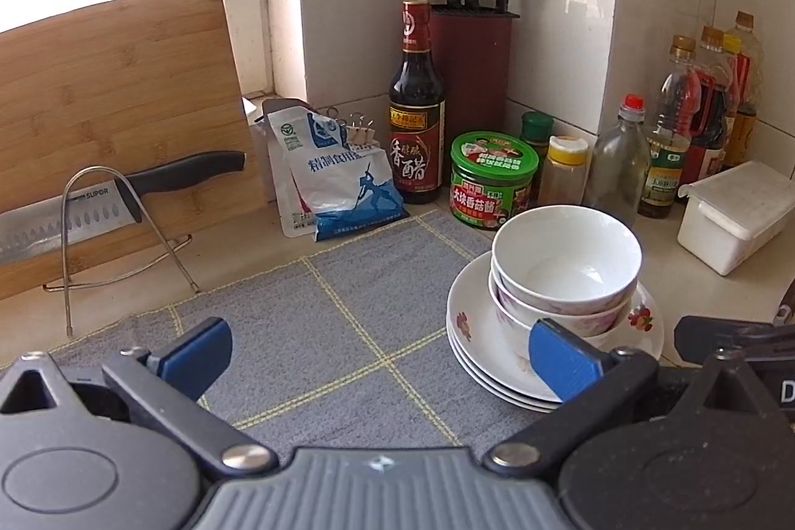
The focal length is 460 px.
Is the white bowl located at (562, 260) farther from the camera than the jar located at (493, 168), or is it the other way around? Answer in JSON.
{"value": "jar"}
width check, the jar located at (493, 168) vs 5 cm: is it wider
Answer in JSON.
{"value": true}
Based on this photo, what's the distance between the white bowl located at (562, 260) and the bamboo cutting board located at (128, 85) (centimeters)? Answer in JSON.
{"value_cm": 42.0}
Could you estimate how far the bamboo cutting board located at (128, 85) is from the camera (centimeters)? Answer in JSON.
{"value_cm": 38.1}
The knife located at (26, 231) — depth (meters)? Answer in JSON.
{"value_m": 0.332}
